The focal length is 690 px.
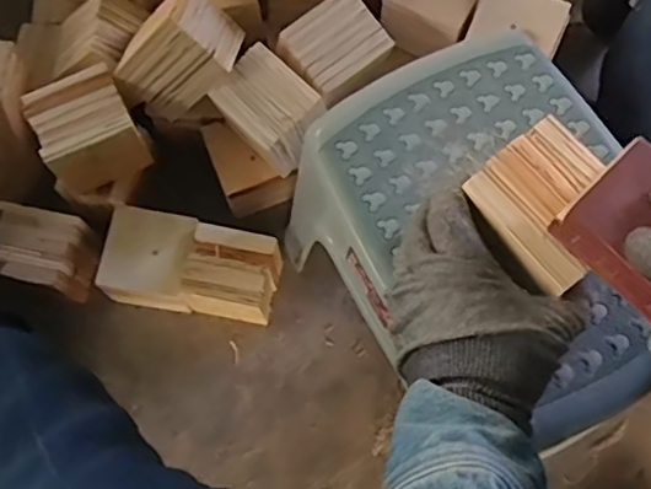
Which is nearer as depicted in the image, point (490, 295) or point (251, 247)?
point (490, 295)

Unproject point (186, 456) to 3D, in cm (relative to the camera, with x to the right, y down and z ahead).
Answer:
(-15.7, 23.9, 77.3)

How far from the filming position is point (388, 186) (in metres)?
0.532

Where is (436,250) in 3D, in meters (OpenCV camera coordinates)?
(0.070, 0.003, 0.432)

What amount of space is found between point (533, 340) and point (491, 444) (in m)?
0.079

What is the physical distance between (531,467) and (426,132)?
280mm

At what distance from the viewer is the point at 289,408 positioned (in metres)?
0.789

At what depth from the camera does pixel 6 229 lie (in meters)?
0.785

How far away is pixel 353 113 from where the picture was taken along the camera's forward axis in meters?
0.555

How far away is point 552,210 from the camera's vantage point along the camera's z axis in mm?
430

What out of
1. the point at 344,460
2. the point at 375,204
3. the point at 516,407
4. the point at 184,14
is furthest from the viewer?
the point at 344,460

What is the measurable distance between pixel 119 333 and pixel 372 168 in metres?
0.444

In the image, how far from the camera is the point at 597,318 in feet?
1.626

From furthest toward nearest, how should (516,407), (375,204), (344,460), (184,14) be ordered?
1. (344,460)
2. (184,14)
3. (375,204)
4. (516,407)

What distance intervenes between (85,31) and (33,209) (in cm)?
21.1

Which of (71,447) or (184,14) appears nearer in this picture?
(71,447)

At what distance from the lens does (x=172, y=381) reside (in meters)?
0.814

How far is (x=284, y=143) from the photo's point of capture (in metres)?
0.702

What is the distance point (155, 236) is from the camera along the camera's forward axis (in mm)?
766

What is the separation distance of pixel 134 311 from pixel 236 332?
12.9 cm

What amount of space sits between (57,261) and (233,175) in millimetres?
221

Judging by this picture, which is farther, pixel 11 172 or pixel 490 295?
pixel 11 172

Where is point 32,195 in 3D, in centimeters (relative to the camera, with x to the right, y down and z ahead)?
(-34.4, -5.7, 80.6)
